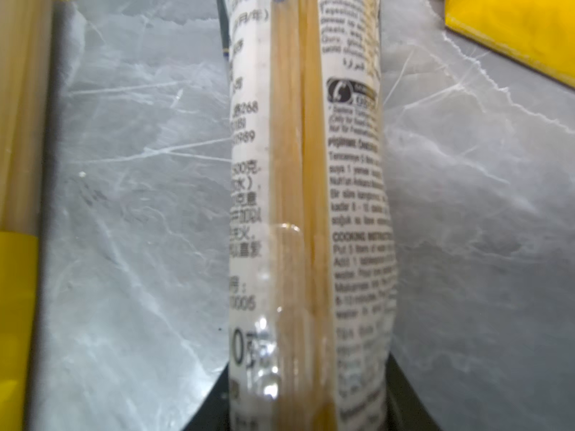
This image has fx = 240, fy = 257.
What depth does the camera see point column 341, row 352 at? Reply in plain English.
Answer: The depth of point column 341, row 352 is 52 millimetres.
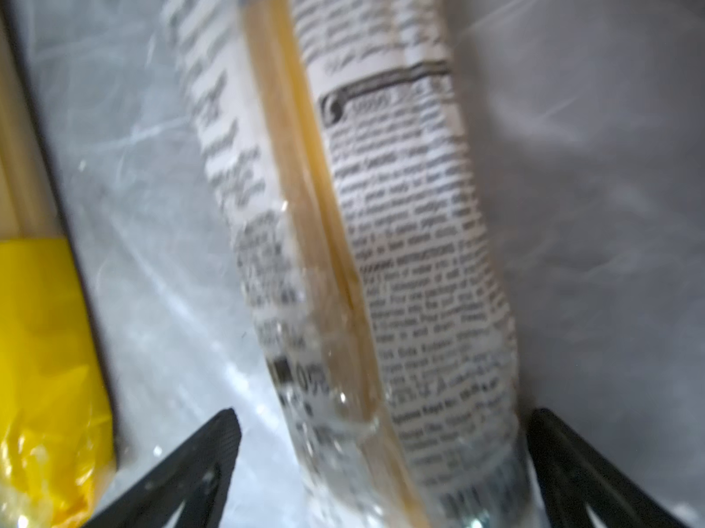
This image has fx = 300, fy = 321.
What depth does the camera see point column 64, row 152 at? Reply in plain English.
Answer: The depth of point column 64, row 152 is 146 millimetres.
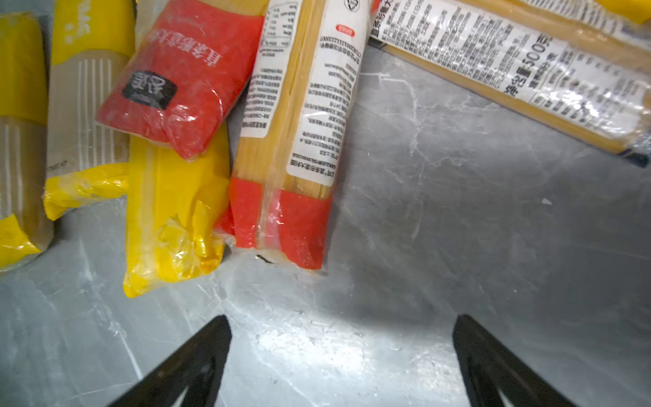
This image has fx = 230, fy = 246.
What depth does the camera see point column 194, row 229 at? Reply in plain English.
Answer: The depth of point column 194, row 229 is 158 millimetres.
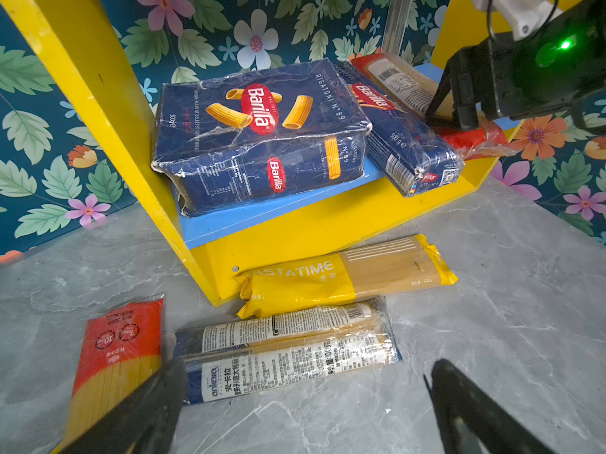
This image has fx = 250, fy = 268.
What depth does the camera see point column 301, row 370 at? Reply in plain English.
Answer: The depth of point column 301, row 370 is 289 millimetres.
